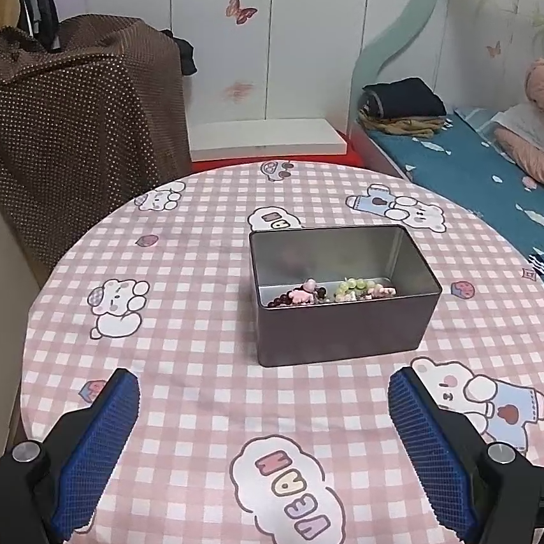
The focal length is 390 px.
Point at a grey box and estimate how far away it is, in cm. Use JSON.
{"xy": [316, 334], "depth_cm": 29.1}
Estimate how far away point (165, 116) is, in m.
1.049
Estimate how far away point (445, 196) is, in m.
1.106
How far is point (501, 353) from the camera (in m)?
0.318
